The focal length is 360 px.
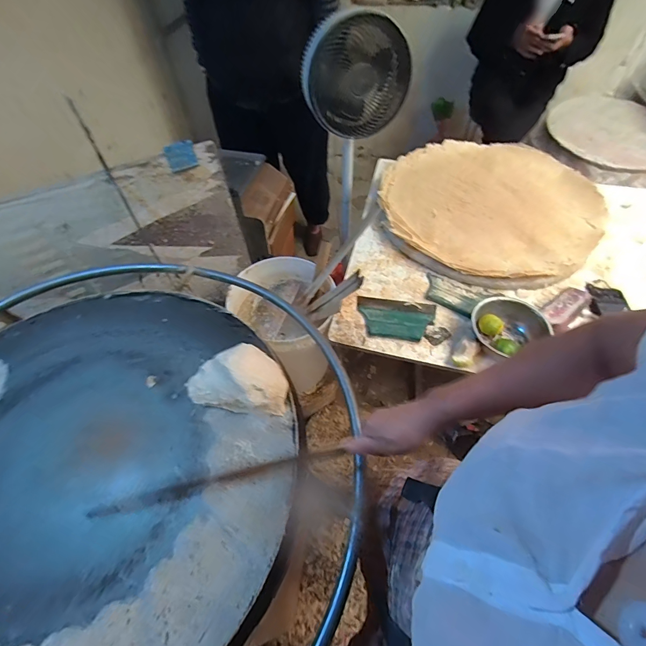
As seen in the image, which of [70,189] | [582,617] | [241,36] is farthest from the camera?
[241,36]

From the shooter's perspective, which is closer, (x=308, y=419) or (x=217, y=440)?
(x=217, y=440)

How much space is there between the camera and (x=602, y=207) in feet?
3.340

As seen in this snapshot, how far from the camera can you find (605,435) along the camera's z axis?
211 mm

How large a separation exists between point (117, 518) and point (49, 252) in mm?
660

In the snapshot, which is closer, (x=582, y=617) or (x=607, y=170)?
(x=582, y=617)

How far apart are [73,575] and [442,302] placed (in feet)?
2.788

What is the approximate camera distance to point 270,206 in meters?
1.435

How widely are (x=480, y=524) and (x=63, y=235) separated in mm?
977

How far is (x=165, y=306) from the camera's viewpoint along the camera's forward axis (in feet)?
2.243

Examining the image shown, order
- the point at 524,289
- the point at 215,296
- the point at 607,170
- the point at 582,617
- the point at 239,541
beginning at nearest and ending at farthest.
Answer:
the point at 582,617 → the point at 239,541 → the point at 524,289 → the point at 215,296 → the point at 607,170

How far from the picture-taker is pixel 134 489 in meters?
0.488

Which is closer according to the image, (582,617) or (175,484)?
(582,617)

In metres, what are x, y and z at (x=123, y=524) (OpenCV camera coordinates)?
(-0.259, 0.262, 0.467)

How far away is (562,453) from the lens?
0.219 metres

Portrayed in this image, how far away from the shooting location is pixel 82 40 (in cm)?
105.0

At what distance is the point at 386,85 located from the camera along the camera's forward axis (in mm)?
1008

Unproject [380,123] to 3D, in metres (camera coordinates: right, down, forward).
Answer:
(0.168, -0.582, 1.047)

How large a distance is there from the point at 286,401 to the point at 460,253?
66.8 cm

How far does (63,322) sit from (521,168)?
1.326 meters

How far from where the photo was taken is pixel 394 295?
3.039 ft

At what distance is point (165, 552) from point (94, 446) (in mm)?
187

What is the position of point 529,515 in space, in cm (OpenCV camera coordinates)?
(12.8, 12.0, 22.3)
